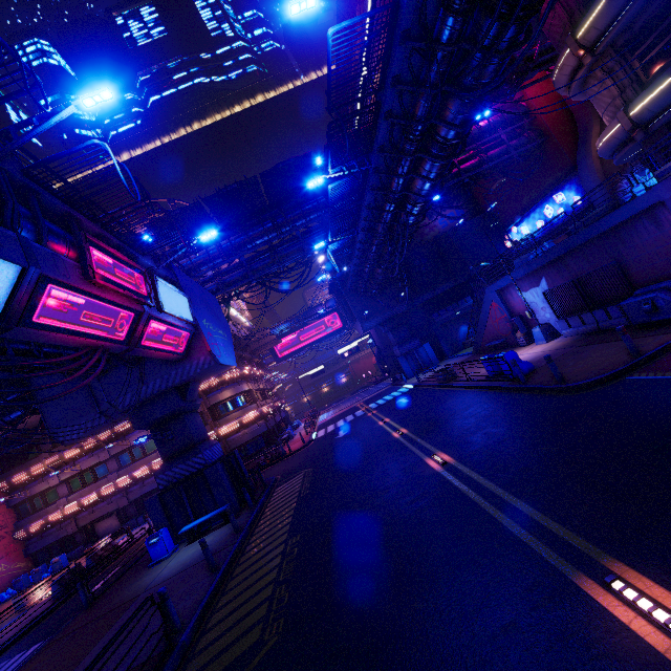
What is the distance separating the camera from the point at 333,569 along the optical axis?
7.93 m

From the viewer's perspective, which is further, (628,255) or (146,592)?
(628,255)

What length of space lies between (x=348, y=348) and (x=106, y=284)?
34.5 metres

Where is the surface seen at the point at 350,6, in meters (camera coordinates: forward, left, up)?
(44.53, -2.02, 43.63)

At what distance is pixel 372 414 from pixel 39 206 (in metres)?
23.6

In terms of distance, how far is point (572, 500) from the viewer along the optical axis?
20.3 ft

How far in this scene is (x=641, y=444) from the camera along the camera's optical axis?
6.79m

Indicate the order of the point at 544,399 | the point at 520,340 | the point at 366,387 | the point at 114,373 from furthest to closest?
the point at 366,387
the point at 520,340
the point at 114,373
the point at 544,399

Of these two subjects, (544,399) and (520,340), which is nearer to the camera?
(544,399)

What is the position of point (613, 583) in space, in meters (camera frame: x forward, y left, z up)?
(4.28, -3.55, -3.16)

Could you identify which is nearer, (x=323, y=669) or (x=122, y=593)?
(x=323, y=669)

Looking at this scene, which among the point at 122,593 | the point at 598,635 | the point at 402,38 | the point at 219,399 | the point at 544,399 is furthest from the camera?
the point at 219,399

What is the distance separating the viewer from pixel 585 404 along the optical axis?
9.81m

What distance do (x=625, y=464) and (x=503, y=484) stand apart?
238 cm

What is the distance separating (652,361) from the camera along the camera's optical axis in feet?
34.1

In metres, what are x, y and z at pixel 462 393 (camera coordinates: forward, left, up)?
(18.84, -7.15, -3.27)

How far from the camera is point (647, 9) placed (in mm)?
14625

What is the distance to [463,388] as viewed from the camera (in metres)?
20.0

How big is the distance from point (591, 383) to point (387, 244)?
17049mm

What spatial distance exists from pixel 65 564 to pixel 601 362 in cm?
4074

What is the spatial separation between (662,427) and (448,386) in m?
15.6

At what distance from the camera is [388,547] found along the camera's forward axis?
769 centimetres

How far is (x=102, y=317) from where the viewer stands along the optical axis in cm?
1086
